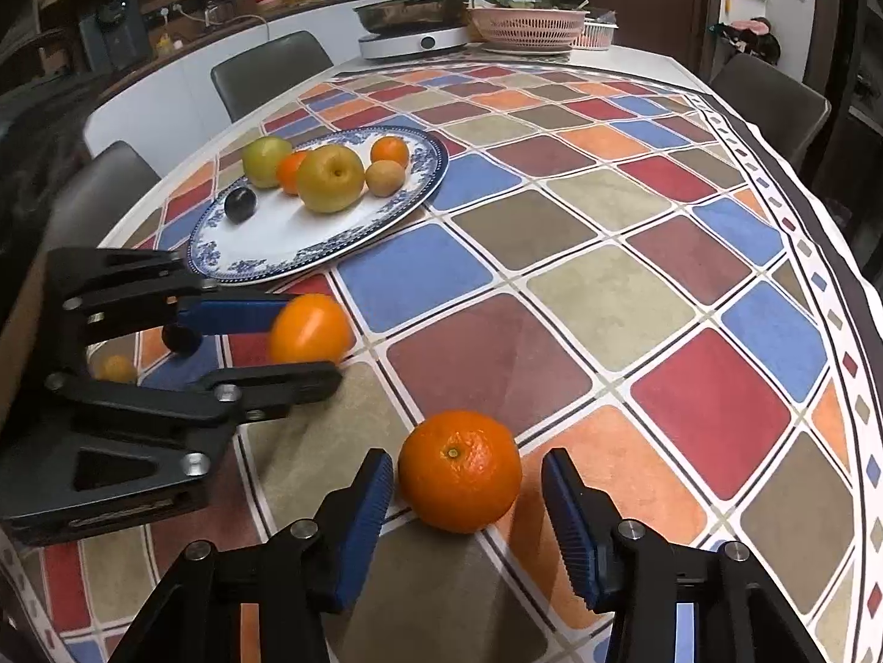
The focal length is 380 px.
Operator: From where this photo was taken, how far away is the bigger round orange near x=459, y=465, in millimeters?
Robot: approximately 103 mm
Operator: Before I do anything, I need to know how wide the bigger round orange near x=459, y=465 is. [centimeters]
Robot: approximately 3.7 cm
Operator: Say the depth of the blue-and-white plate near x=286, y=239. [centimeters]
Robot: approximately 22.7 cm
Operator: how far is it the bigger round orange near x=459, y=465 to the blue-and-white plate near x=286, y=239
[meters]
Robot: approximately 0.205 m
